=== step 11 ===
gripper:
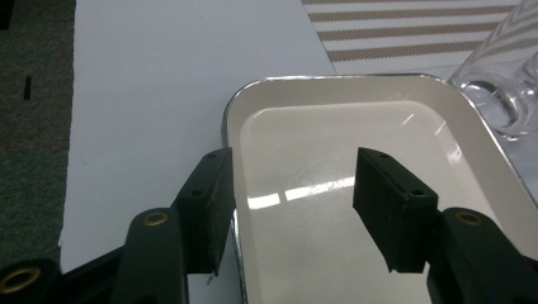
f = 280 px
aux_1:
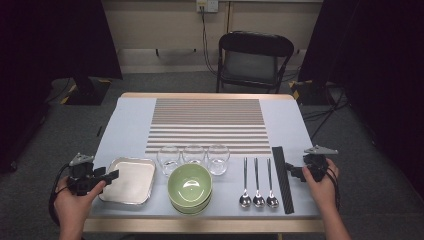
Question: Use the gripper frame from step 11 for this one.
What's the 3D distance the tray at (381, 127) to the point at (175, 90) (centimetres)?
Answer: Best guess: 13.6 centimetres.

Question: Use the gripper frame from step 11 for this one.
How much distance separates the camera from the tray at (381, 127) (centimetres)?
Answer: 18.2 centimetres, roughly.

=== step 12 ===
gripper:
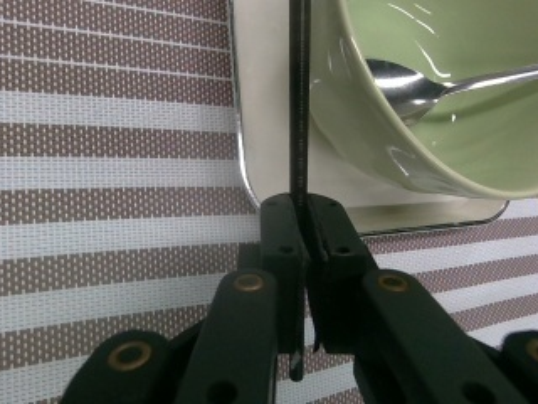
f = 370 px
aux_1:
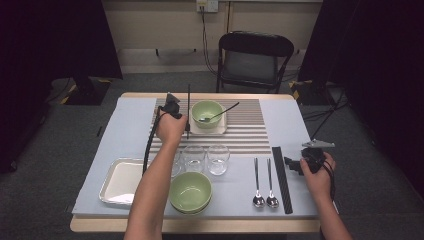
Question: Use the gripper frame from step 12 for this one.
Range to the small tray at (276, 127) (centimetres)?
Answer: Roughly 15.6 centimetres from the viewpoint.

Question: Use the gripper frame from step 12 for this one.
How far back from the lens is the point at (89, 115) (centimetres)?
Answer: It's 12.9 centimetres away.

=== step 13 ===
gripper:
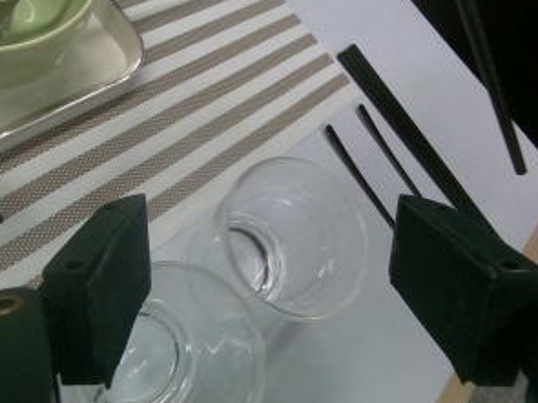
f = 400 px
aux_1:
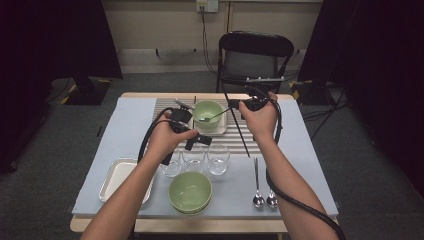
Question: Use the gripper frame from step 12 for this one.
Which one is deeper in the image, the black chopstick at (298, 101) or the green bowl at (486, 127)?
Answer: My answer is the green bowl.

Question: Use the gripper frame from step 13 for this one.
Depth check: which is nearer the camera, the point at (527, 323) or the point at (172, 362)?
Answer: It's the point at (527, 323).

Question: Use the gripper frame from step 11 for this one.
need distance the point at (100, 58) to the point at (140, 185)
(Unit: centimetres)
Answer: That's roughly 9.6 centimetres.

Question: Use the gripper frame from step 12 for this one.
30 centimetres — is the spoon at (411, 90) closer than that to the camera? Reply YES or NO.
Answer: YES.

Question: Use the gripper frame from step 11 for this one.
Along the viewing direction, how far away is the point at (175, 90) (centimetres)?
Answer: It's 17.6 centimetres away.

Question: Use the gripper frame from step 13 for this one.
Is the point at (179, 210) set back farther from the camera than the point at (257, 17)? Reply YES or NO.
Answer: NO.

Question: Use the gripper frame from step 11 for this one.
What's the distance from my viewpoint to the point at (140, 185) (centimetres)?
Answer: Close to 14.5 centimetres.

